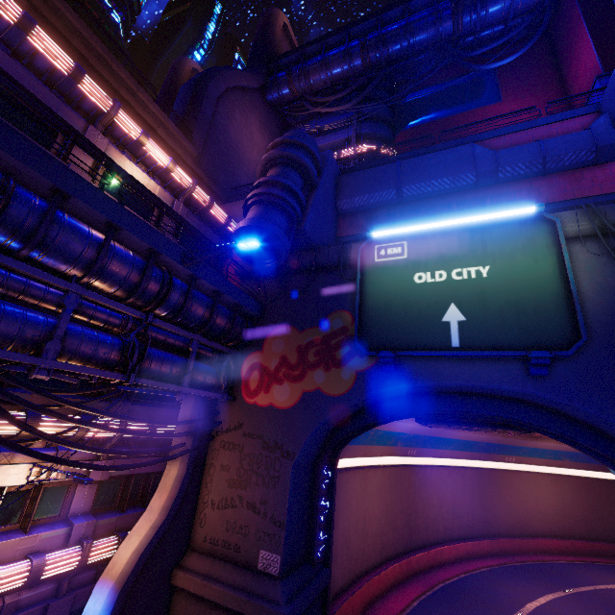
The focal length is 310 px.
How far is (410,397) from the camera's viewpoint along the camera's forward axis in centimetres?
1441

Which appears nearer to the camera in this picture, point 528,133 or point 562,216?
point 562,216

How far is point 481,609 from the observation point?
66.8 ft

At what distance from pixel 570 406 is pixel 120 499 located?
19014mm

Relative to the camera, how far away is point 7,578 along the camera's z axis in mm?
9914

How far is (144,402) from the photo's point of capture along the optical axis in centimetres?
1591

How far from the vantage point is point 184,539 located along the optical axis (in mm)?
13242

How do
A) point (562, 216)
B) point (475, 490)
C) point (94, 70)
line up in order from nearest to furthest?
1. point (562, 216)
2. point (94, 70)
3. point (475, 490)

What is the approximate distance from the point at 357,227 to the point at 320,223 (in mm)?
3101

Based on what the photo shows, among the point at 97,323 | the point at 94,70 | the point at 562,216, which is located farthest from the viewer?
the point at 94,70

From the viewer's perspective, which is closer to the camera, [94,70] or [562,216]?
[562,216]

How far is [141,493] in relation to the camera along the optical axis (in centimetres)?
1545

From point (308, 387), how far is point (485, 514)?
104 feet

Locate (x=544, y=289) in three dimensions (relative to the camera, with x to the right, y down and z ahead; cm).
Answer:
(845, -63, 1097)

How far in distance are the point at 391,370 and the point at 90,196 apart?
1169 cm

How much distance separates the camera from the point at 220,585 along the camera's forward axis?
11.8 meters

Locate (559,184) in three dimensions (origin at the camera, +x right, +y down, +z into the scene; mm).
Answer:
(12061, -5858, 14703)

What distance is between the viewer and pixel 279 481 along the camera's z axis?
42.3ft

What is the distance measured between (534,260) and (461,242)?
2.64 m

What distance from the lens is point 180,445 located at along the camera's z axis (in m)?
13.2

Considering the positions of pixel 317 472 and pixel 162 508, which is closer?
pixel 162 508

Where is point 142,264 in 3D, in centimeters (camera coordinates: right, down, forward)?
(-564, -146, 1053)

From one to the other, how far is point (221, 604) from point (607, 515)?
1832 inches
